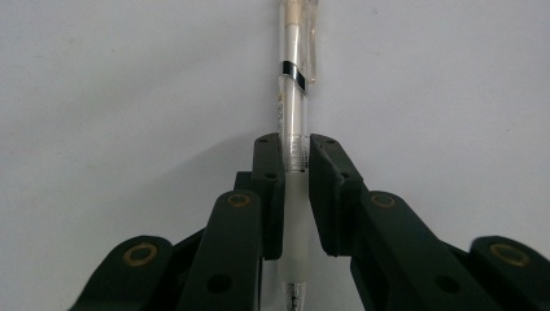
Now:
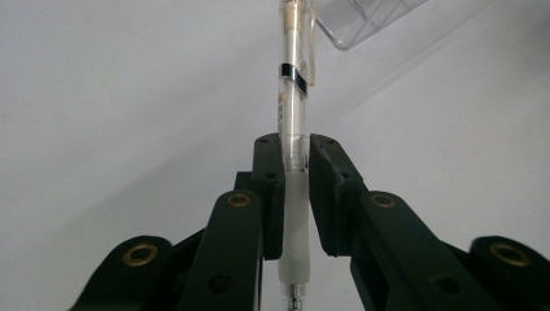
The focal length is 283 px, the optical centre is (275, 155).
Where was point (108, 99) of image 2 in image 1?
[217, 18]
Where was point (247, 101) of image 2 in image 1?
[427, 33]
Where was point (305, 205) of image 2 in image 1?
moved
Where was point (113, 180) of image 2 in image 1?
[226, 145]
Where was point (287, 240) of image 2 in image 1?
moved
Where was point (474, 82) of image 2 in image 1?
out of view
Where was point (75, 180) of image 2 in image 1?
[173, 141]
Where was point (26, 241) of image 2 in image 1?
[111, 224]
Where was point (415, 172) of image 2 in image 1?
out of view
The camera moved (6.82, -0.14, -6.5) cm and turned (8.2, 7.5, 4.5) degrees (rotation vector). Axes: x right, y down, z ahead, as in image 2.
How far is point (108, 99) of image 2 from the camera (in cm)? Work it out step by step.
Same point in image 1: (217, 18)
Lens distortion: small
With the camera's turn undone = (217, 18) rotated by (-8.2, -7.5, -4.5) degrees = (173, 67)
Shift in x = 173 − 108 = 65 px
Pixels from centre = 173 − 275 = -102 px
Depth = (focal length × move right − pixels from centre × move ahead) / shift = (283 × 6.82 − (-102) × (-6.5)) / 65 = (1930.06 − 663) / 65 = 1267.06 / 65 = 19.5 cm
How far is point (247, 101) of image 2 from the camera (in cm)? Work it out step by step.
Same point in image 1: (427, 33)
Lens distortion: small
With the camera's turn undone = (427, 33) rotated by (-8.2, -7.5, -4.5) degrees = (369, 75)
Shift in x = 369 − 247 = 122 px
Pixels from centre = 369 − 275 = 94 px
Depth = (focal length × move right − pixels from centre × move ahead) / shift = (283 × 6.82 − 94 × (-6.5)) / 122 = (1930.06 − (-611)) / 122 = 2541.06 / 122 = 20.8 cm
